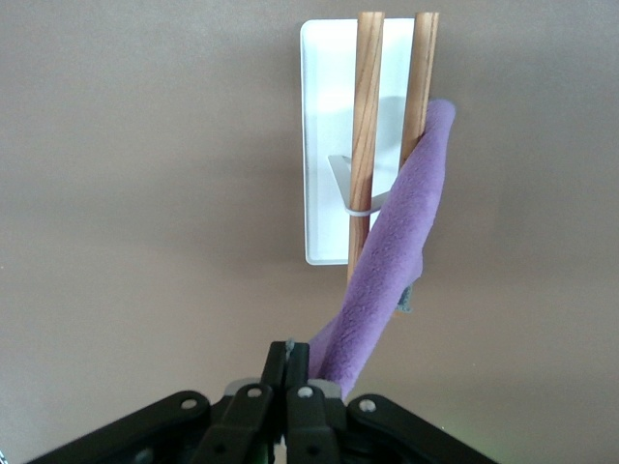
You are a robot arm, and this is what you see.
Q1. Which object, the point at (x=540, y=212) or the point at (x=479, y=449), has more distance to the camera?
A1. point at (x=479, y=449)

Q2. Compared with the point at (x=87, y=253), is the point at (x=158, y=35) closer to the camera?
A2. Yes.

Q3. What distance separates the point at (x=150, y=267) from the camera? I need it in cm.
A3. 42.6

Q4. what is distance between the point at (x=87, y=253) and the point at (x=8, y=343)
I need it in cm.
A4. 18.5

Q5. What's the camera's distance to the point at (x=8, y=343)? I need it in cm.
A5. 46.9

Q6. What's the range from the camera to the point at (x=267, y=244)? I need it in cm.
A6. 41.8

